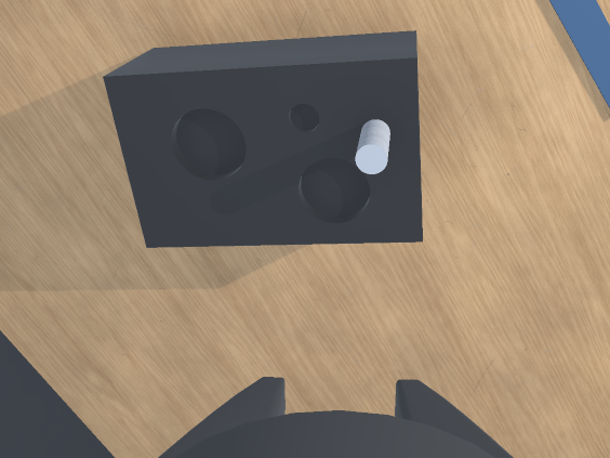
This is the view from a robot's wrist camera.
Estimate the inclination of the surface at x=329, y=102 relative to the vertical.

90°

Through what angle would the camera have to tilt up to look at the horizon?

60°

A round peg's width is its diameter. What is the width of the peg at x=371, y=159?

1.4 cm

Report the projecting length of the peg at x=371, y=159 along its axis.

3.2 cm

